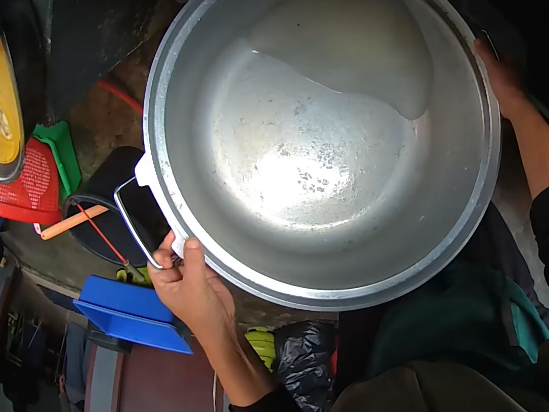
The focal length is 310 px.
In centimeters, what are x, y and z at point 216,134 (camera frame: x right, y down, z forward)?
(-9.7, -11.2, 48.8)

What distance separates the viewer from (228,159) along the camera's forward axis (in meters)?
0.50

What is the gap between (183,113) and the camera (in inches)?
16.74

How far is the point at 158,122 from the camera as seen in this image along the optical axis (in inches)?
12.76

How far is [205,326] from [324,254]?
242 millimetres

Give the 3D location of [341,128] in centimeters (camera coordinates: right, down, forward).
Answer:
(11.3, -13.5, 51.9)

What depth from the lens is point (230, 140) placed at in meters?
0.50

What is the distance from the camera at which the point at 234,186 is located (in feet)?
1.65

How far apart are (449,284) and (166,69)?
43.7cm

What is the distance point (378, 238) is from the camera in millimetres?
505

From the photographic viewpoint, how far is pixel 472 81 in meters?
0.38

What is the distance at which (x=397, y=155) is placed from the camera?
0.53 metres

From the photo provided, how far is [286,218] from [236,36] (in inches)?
12.31

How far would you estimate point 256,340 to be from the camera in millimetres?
1822

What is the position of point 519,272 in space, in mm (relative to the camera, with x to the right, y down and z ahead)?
(352, 103, 345)

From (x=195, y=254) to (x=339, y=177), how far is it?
0.31 meters
